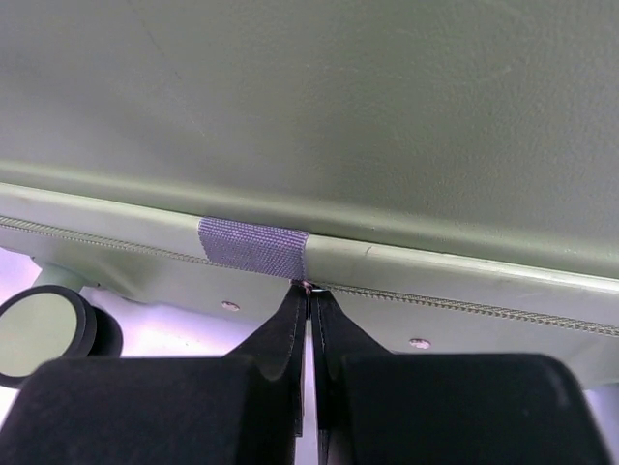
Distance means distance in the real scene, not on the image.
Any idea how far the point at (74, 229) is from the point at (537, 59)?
around 17.1 centimeters
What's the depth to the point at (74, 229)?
around 15.9 centimeters
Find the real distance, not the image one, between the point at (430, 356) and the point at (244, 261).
around 11.2 centimeters
